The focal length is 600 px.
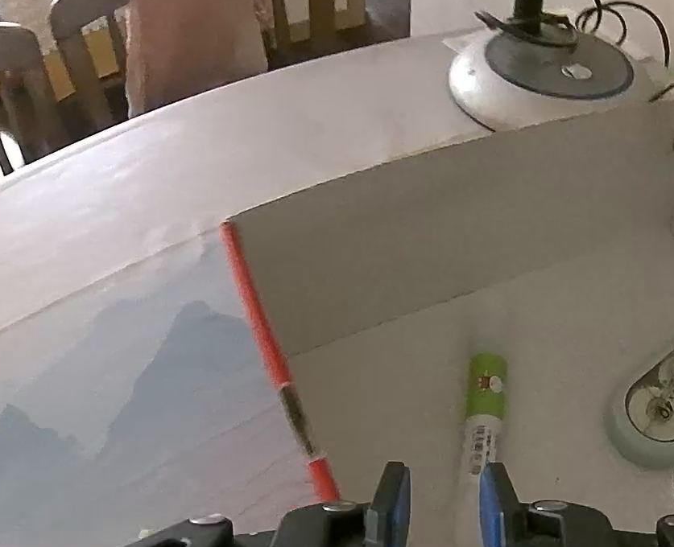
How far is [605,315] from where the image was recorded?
0.318 meters

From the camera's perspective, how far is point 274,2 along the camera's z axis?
0.920m

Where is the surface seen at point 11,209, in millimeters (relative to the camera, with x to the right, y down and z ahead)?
(-272, -58, 449)

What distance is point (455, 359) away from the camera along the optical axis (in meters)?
0.310

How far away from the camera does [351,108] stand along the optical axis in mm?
480

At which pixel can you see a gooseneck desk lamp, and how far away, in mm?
(544, 70), 443 mm

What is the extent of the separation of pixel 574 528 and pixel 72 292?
0.365 m

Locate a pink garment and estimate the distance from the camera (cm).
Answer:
[184,7], 84.1 cm

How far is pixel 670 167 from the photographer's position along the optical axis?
318 millimetres

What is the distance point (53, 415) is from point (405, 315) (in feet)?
0.700

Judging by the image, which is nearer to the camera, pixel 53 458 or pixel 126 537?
pixel 126 537

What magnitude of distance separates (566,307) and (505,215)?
0.070 m

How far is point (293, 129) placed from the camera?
467 mm

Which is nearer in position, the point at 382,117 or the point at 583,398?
the point at 583,398

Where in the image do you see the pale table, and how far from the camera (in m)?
[47, 247], 0.411 m

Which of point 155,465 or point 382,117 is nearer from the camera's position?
point 155,465

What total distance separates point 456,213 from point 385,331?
0.077 m

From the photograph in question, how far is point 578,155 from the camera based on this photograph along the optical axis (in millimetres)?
291

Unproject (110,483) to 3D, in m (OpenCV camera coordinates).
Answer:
(-0.122, 0.105, 0.288)

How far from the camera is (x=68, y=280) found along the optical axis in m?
0.387
